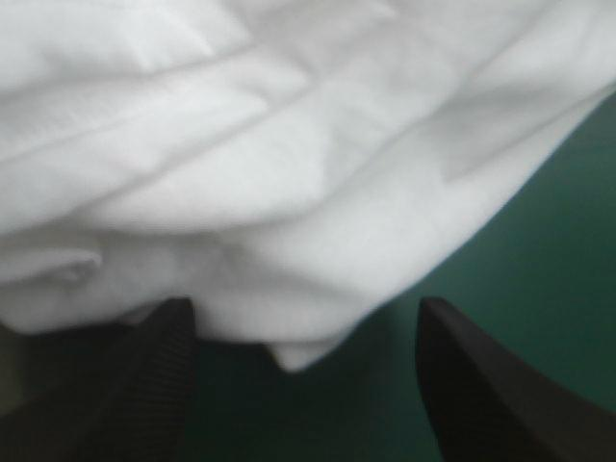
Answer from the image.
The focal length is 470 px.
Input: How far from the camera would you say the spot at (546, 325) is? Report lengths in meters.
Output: 0.149 meters from the camera.
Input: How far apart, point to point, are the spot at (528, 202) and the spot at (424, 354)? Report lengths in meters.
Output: Close to 0.067 meters.
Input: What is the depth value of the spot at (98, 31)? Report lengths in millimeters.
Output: Maybe 118 millimeters.
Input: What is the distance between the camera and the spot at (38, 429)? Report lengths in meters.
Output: Estimated at 0.065 meters.
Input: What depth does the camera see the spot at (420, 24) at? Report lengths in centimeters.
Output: Roughly 14.2 centimeters from the viewpoint.
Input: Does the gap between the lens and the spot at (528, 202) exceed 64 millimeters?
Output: Yes.
